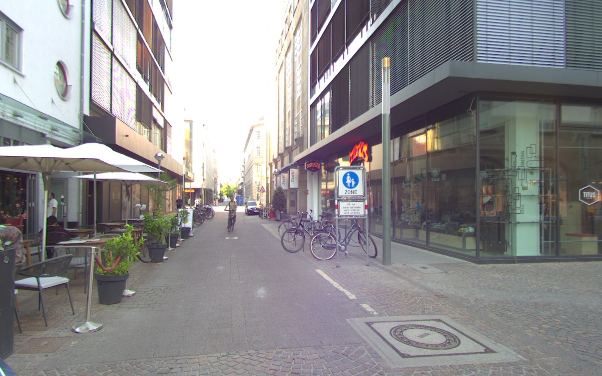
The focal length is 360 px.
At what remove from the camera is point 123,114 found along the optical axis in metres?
18.4

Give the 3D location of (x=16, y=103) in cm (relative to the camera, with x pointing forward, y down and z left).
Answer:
(926, -222, 769)

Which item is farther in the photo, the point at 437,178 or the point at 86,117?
the point at 86,117

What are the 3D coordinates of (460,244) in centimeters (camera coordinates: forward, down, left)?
(949, 142, -412)

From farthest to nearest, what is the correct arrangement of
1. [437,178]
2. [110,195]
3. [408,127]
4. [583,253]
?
[110,195] → [408,127] → [437,178] → [583,253]

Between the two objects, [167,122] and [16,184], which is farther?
[167,122]

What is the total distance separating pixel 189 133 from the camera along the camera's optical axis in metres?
68.3

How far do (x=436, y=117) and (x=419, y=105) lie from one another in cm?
175

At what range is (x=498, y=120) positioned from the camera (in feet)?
31.4

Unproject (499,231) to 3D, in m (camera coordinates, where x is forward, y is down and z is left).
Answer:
(8.80, 1.02, -4.71)

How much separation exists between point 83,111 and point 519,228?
1485cm

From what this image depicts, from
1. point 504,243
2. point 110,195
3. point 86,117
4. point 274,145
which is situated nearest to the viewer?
point 504,243

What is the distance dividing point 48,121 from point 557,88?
13.9m

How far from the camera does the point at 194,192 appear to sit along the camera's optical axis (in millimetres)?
69185

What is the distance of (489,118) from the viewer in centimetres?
989

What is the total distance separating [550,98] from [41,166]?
11.6 metres

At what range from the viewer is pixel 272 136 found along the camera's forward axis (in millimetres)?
46148

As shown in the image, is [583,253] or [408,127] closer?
[583,253]

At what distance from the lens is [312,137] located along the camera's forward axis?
2350 cm

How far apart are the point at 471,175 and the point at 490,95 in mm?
16557

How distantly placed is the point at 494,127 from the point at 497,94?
1.82 meters

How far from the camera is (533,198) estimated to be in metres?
8.95

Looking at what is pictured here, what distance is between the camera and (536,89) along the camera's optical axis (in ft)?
27.4
